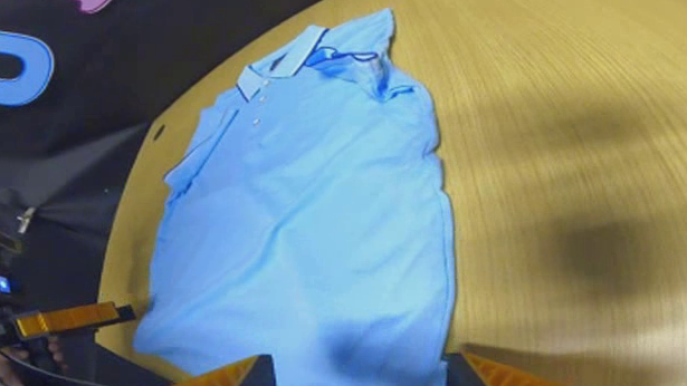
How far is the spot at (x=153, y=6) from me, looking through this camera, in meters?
0.536 meters
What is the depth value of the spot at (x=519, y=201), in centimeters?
20.4 centimeters
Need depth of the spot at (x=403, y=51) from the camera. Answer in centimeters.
35.8 centimeters
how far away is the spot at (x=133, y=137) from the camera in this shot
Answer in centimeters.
88.6 centimeters
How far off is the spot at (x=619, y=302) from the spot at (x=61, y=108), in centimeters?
103.0 centimeters
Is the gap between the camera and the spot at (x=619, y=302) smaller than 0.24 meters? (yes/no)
yes
